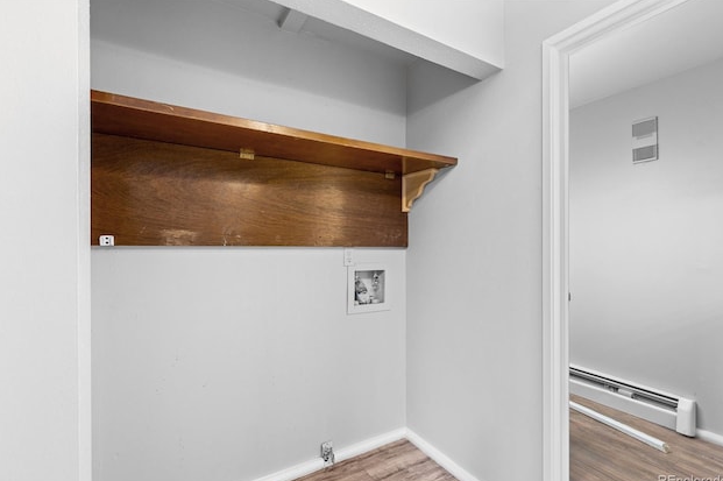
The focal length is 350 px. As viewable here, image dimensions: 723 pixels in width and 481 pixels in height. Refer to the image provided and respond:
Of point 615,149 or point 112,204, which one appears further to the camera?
point 615,149

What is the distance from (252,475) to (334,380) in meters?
0.58

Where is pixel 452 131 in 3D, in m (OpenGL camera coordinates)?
(0.48, 0.58, -1.85)

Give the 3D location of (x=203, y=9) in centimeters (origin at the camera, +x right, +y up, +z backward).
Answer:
(-71, 103, -157)

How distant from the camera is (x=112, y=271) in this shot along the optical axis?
1.40m

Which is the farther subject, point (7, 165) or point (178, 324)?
point (178, 324)

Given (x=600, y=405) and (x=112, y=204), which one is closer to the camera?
(x=112, y=204)

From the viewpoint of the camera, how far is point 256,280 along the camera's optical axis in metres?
1.70

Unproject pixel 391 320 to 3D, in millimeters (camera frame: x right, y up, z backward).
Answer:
(185, -489, -2135)

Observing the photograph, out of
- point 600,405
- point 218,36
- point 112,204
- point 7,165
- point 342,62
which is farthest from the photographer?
point 600,405

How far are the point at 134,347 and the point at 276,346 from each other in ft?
1.98

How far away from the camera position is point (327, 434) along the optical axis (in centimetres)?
189

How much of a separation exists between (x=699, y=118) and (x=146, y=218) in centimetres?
291

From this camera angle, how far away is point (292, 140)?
1.40m

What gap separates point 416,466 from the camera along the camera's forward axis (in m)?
1.87

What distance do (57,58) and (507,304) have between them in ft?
5.36

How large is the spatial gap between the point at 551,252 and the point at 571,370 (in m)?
1.71

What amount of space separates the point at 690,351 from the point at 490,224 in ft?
5.11

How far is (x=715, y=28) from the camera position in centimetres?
169

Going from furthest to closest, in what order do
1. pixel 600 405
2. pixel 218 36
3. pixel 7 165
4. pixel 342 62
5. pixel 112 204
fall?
pixel 600 405 → pixel 342 62 → pixel 218 36 → pixel 112 204 → pixel 7 165

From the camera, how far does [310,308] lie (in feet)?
6.07

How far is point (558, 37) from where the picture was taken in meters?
1.35

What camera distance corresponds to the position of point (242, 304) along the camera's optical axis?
1.66m
